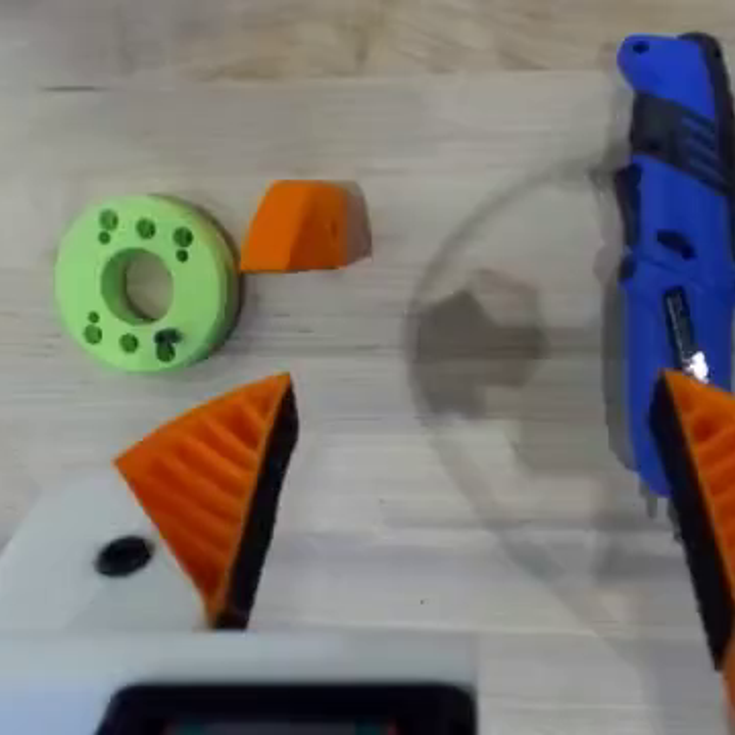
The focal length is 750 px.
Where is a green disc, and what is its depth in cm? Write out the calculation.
Pixel: (133, 225)
Edges: (56, 284), (239, 284)
Span in pixels = 239 - 56 = 183 px
Physical span ≈ 9.1 cm
Depth = focal length × physical span / span in pixels = 750 × 9.1 / 183 = 37.3 cm
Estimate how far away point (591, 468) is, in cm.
37.5
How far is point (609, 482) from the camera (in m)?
0.38
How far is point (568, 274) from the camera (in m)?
0.36
